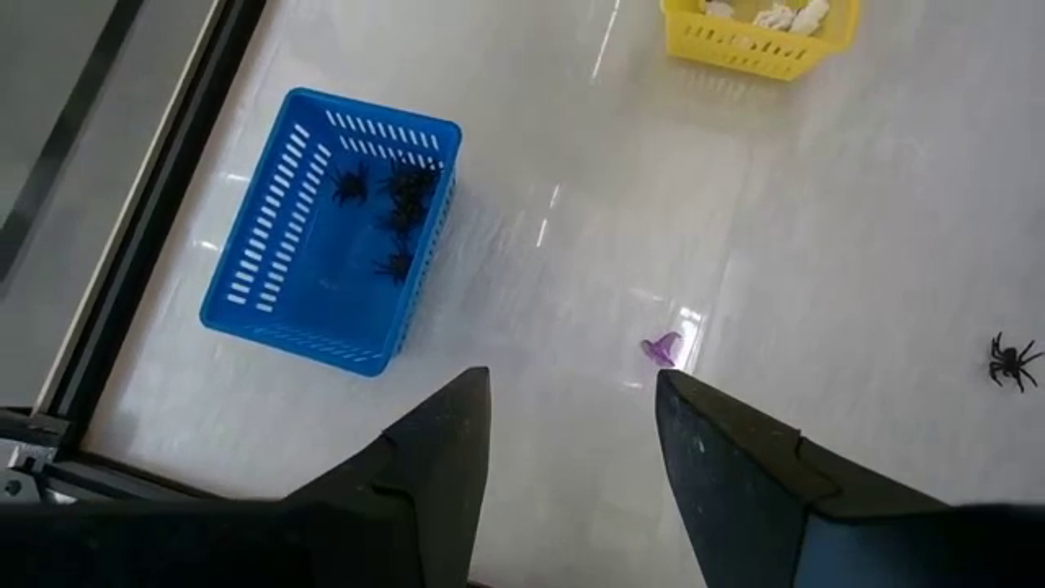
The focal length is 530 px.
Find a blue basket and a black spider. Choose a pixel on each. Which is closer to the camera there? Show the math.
Blue basket: pixel (302, 296), depth ≈ 34.9 cm
Black spider: pixel (1009, 361), depth ≈ 31.6 cm
Depths: 31.6 < 34.9
Closer to the camera: black spider
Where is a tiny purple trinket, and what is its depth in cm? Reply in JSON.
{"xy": [655, 348], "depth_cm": 33.3}
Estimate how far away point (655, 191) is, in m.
0.352
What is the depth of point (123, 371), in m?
0.353
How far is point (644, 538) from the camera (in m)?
0.312
